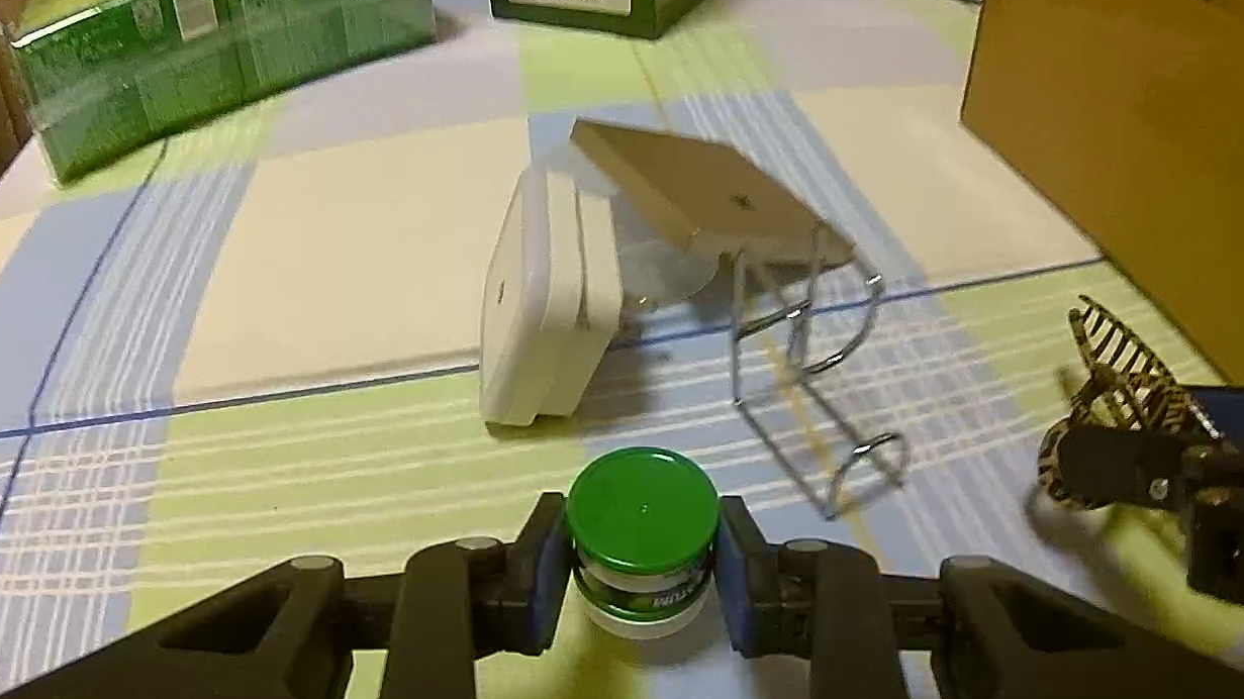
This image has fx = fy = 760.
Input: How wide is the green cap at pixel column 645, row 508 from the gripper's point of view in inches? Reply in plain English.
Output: The green cap at pixel column 645, row 508 has a width of 1.1 inches.
